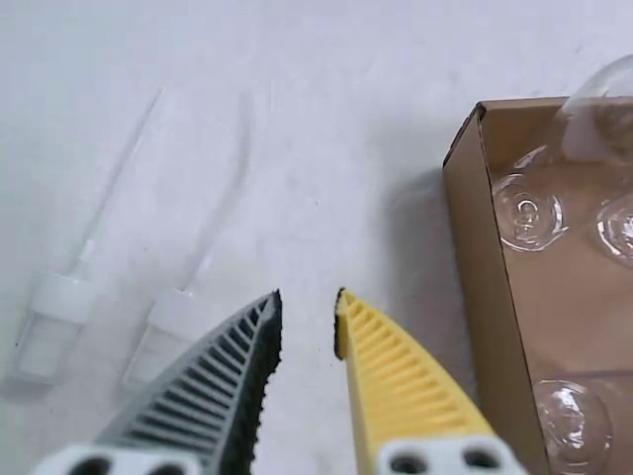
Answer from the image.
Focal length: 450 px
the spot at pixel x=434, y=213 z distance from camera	0.22 m
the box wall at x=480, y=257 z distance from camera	0.18 m
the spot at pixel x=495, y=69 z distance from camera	0.25 m
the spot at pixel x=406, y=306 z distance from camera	0.20 m
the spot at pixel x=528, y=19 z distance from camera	0.27 m
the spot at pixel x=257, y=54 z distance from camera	0.25 m
